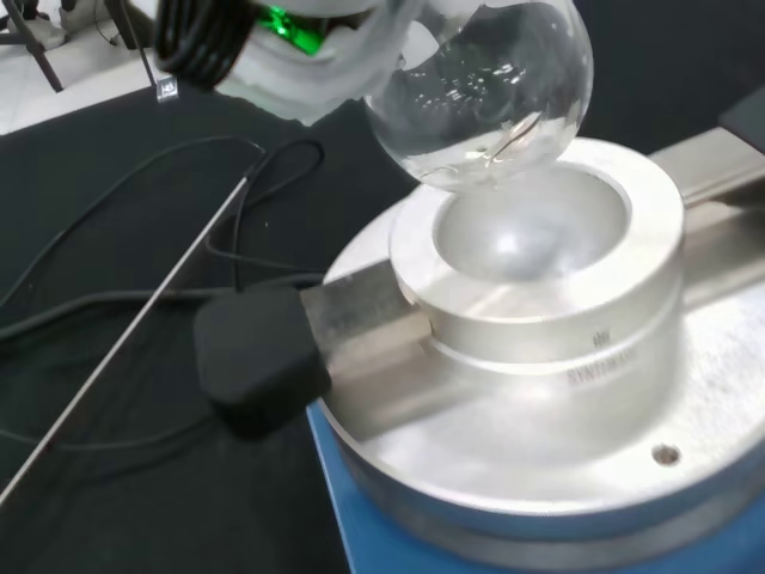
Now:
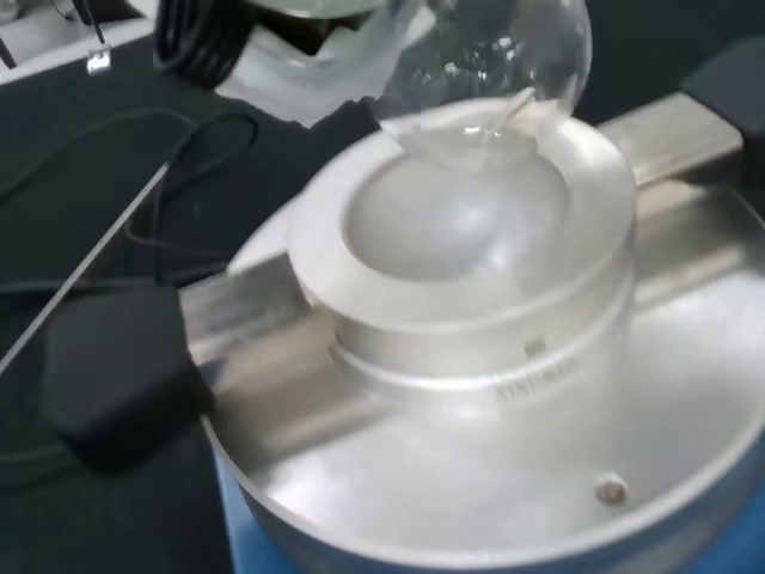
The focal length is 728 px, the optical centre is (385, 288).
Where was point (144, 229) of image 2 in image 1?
[225, 243]
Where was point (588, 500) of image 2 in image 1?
[647, 461]
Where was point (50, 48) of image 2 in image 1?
[96, 71]
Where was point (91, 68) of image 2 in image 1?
[160, 96]
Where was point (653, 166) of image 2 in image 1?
[697, 189]
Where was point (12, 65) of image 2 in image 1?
[59, 88]
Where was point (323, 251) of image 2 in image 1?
[420, 259]
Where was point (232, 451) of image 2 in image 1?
[345, 424]
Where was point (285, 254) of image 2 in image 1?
[387, 260]
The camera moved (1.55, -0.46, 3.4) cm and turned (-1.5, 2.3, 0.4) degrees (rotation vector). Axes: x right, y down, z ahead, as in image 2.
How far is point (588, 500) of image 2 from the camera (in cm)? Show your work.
Match in image 1: (647, 461)
Lens distortion: small
Corrected for the turn = (647, 461) rotated by (1.5, -2.3, -0.4) degrees = (614, 437)
Parallax in y = 437 - 500 = -63 px
Pixels from centre = 437 - 288 = 149 px
Depth = (focal length × move down - pixels from centre × move ahead) / parallax = (728 × (-0.46) - 149 × 3.4) / (-63) = (-334.88 - 506.6) / (-63) = -841.48 / (-63) = 13.4 cm
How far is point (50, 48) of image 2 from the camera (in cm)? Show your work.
Match in image 1: (96, 71)
Lens distortion: small
Corrected for the turn = (96, 71) rotated by (1.5, -2.3, -0.4) degrees = (57, 48)
Parallax in x = 57 - 50 = 7 px, too small to triangulate
Depth ≈ 274.4 cm
